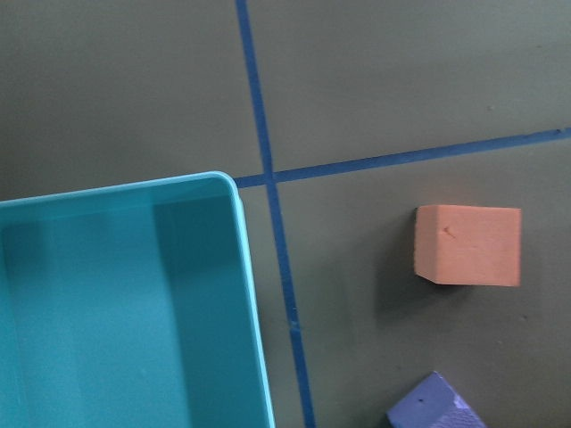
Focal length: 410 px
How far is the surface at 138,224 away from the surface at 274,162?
Straight line: 135 millimeters.
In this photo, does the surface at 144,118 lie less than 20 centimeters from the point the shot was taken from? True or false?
false
